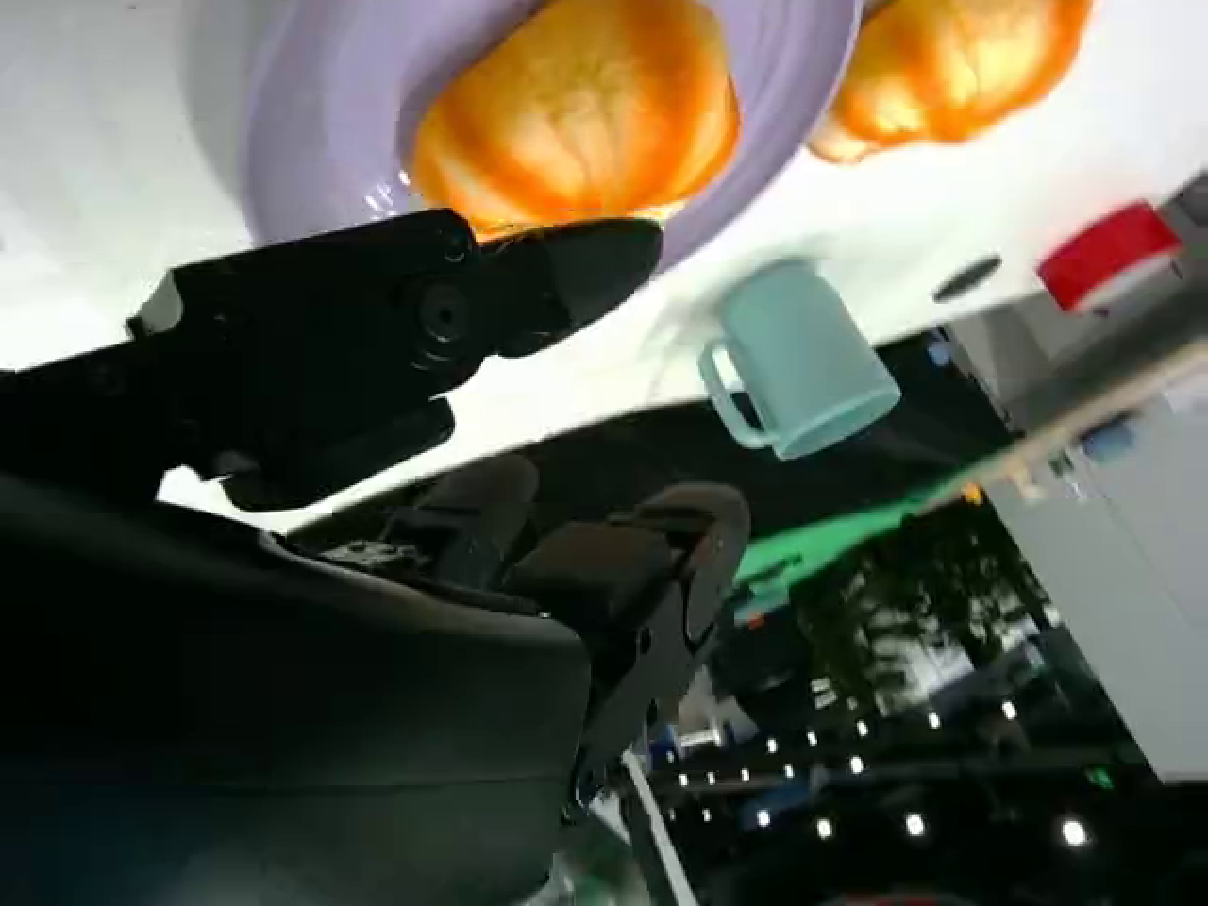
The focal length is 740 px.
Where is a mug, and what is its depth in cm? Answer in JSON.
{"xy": [803, 376], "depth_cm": 40.0}
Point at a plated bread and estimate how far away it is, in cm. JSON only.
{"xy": [576, 106], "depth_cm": 19.3}
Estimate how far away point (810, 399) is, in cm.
39.5
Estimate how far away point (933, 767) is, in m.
4.182
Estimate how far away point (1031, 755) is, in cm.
396.7
